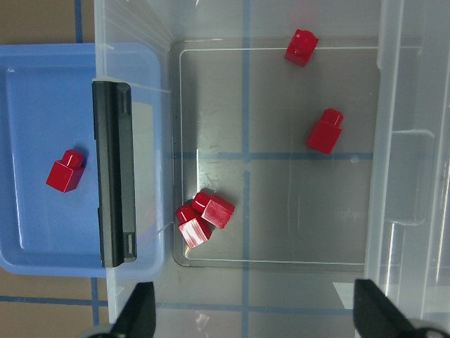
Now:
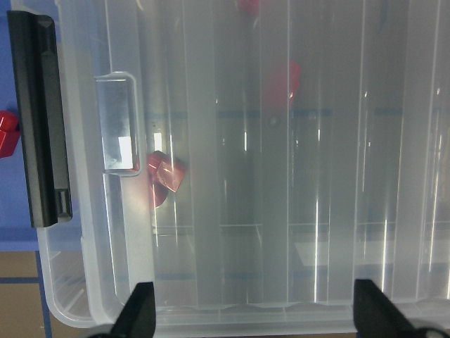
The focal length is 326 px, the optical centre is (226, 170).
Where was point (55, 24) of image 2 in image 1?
[131, 89]
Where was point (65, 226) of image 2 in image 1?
[130, 265]
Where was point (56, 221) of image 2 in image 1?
[123, 261]
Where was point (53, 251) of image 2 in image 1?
[118, 288]
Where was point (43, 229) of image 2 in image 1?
[112, 268]
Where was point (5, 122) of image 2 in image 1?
[73, 160]
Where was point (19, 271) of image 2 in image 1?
[75, 294]
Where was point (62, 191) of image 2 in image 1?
[129, 234]
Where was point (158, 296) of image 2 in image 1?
[211, 336]
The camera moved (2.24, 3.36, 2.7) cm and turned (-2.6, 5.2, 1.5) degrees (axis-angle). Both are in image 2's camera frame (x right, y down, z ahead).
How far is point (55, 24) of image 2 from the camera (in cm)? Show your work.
Match in image 1: (131, 89)
Lens distortion: small
Without the rotation = (131, 89) rotated by (2.6, -5.2, -1.5) degrees = (94, 73)
Parallax in y = 73 - 24 = 49 px
Pixels from centre = 73 - 170 = -97 px
Depth = (focal length * move down - pixels from centre * move ahead) / parallax = (326 * 3.36 - (-97) * 2.7) / 49 = (1095.36 - (-261.9)) / 49 = 1357.26 / 49 = 27.7 cm
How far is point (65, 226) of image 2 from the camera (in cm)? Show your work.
Match in image 1: (130, 265)
Lens distortion: small
Without the rotation = (130, 265) rotated by (2.6, -5.2, -1.5) degrees = (101, 255)
Parallax in x = 101 - 65 = 36 px
Pixels from centre = 101 - 226 = -125 px
Depth = (focal length * move right - pixels from centre * move ahead) / parallax = (326 * 2.24 - (-125) * 2.7) / 36 = (730.24 - (-337.5)) / 36 = 1067.74 / 36 = 29.7 cm
